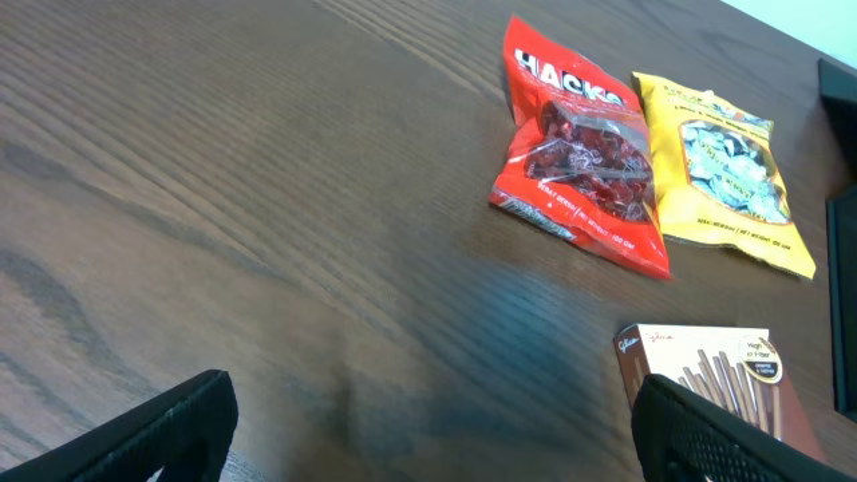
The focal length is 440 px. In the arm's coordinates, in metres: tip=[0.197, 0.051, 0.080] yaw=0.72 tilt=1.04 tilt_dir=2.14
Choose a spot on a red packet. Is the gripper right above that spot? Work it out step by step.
Red packet: pixel (576, 185)
Where the gripper would land: (371, 447)
Gap right in the picture ≈ 0.093 m
Gap up in the picture ≈ 0.123 m
Picture right, in the arm's axes = (cos(yaw), sin(yaw)) = (cos(0.72), sin(0.72)) = (0.752, 0.659)
Picture up, in the arm's axes = (-sin(yaw), cos(yaw)) = (-0.659, 0.752)
Move = gap right × picture right + gap up × picture up = 0.093 × (0.752, 0.659) + 0.123 × (-0.659, 0.752) = (-0.011, 0.154) m
Target = tip + move = (0.197, 0.051) + (-0.011, 0.154) = (0.186, 0.205) m
Distance to move = √((-0.011)² + 0.154²) = 0.154 m
Lined up (within 0.02 m)? 0.154 ≥ 0.02, so no
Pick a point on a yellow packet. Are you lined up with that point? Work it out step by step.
Yellow packet: pixel (718, 181)
Where the gripper would land: (371, 447)
Gap right in the picture ≈ 0.200 m
Gap up in the picture ≈ 0.152 m
Picture right, in the arm's axes = (cos(yaw), sin(yaw)) = (cos(0.72), sin(0.72)) = (0.752, 0.659)
Picture up, in the arm's axes = (-sin(yaw), cos(yaw)) = (-0.659, 0.752)
Move = gap right × picture right + gap up × picture up = 0.200 × (0.752, 0.659) + 0.152 × (-0.659, 0.752) = (0.050, 0.246) m
Target = tip + move = (0.197, 0.051) + (0.050, 0.246) = (0.247, 0.297) m
Distance to move = √(0.050² + 0.246²) = 0.251 m
Lined up (within 0.02 m)? 0.251 ≥ 0.02, so no
